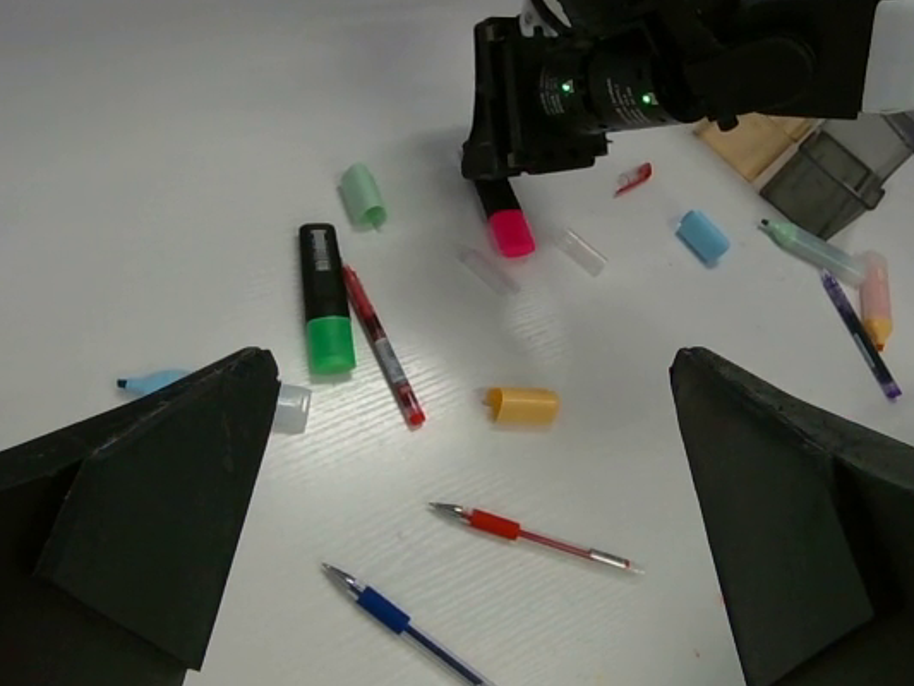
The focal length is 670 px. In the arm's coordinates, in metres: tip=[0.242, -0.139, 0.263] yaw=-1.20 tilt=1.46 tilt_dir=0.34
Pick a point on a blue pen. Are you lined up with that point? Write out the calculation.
Blue pen: at (362, 594)
Where the gripper would land, going straight down: (352, 562)
Offset right in the image ~ 0.007 m
Offset up in the image ~ -0.016 m
Image right, in the arm's axes = (cos(yaw), sin(yaw)) = (cos(-1.20), sin(-1.20)) = (0.362, -0.932)
Image up, in the arm's axes = (-sin(yaw), cos(yaw)) = (0.932, 0.362)
Move = offset right * image right + offset up * image up = 0.007 * (0.362, -0.932) + (-0.016) * (0.932, 0.362) = (-0.012, -0.012) m
Goal = tip + move = (0.242, -0.139) + (-0.012, -0.012) = (0.230, -0.151) m
Length of the move = sqrt((-0.012)**2 + (-0.012)**2) = 0.017 m
Lined up (within 0.02 m)? 0.017 < 0.02, so yes
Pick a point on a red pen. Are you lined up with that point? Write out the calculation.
Red pen: at (384, 354)
Where the gripper would land, going straight down: (352, 562)
Offset right in the image ~ 0.006 m
Offset up in the image ~ 0.121 m
Image right, in the arm's axes = (cos(yaw), sin(yaw)) = (cos(-1.20), sin(-1.20)) = (0.362, -0.932)
Image up, in the arm's axes = (-sin(yaw), cos(yaw)) = (0.932, 0.362)
Move = offset right * image right + offset up * image up = 0.006 * (0.362, -0.932) + 0.121 * (0.932, 0.362) = (0.115, 0.038) m
Goal = tip + move = (0.242, -0.139) + (0.115, 0.038) = (0.357, -0.101) m
Length of the move = sqrt(0.115**2 + 0.038**2) = 0.121 m
Lined up (within 0.02 m)? 0.121 >= 0.02, so no
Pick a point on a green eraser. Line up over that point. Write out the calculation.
Green eraser: at (362, 199)
Where the gripper would land, going straight down: (352, 562)
Offset right in the image ~ -0.021 m
Offset up in the image ~ 0.226 m
Image right, in the arm's axes = (cos(yaw), sin(yaw)) = (cos(-1.20), sin(-1.20)) = (0.362, -0.932)
Image up, in the arm's axes = (-sin(yaw), cos(yaw)) = (0.932, 0.362)
Move = offset right * image right + offset up * image up = -0.021 * (0.362, -0.932) + 0.226 * (0.932, 0.362) = (0.203, 0.101) m
Goal = tip + move = (0.242, -0.139) + (0.203, 0.101) = (0.445, -0.038) m
Length of the move = sqrt(0.203**2 + 0.101**2) = 0.227 m
Lined up already (within 0.02 m)? 0.227 >= 0.02, so no
